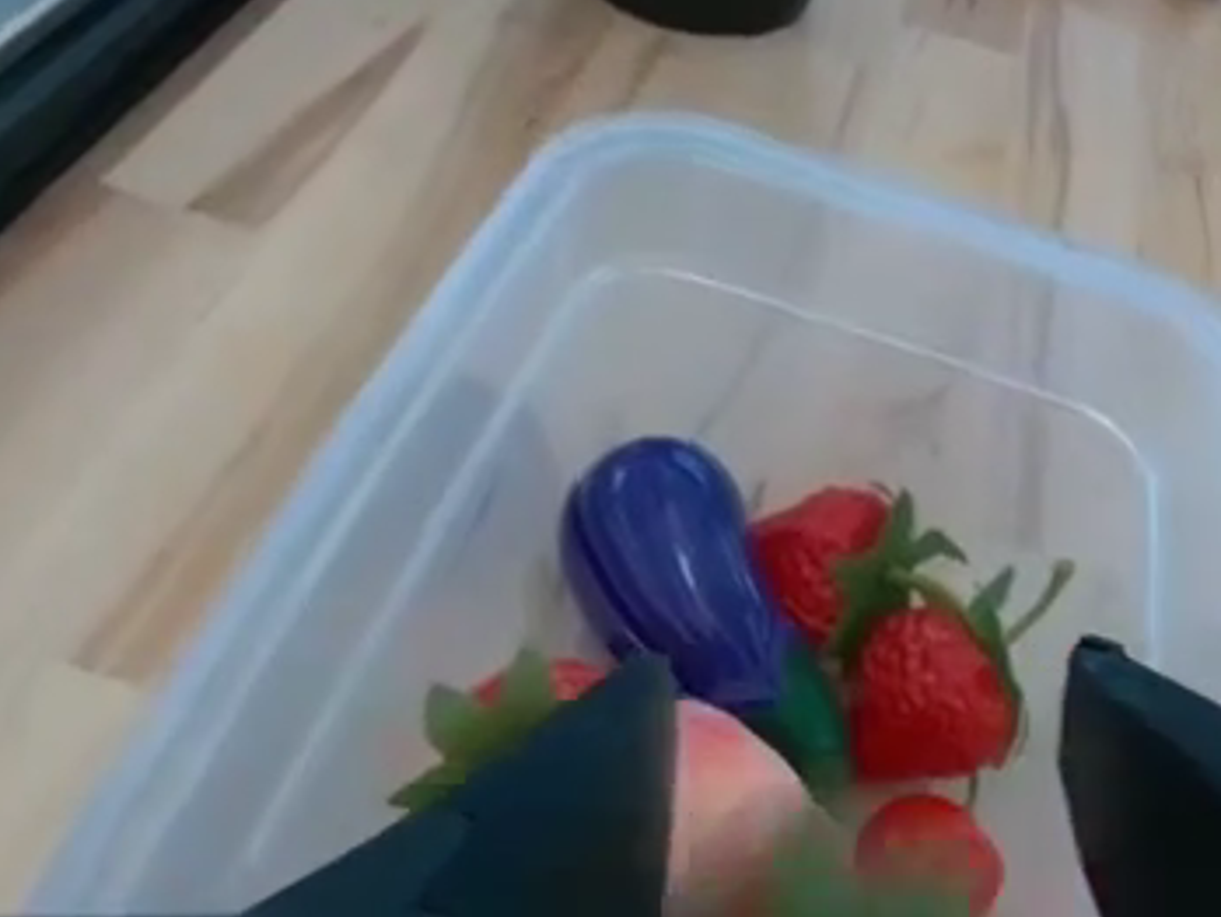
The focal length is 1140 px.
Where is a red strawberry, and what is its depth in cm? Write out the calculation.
Pixel: (921, 841)
Opposite edges: (868, 822), (1003, 878)
Span in pixels = sqrt((1003 - 868)^2 + (878 - 822)^2) = 146 px
Real span ≈ 2.5 cm
Depth = focal length * real span / span in pixels = 1140 * 2.5 / 146 = 19.5 cm
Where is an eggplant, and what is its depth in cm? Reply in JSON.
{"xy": [662, 575], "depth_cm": 19.6}
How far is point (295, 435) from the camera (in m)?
0.236
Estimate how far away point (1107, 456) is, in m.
0.281
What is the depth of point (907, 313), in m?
0.197
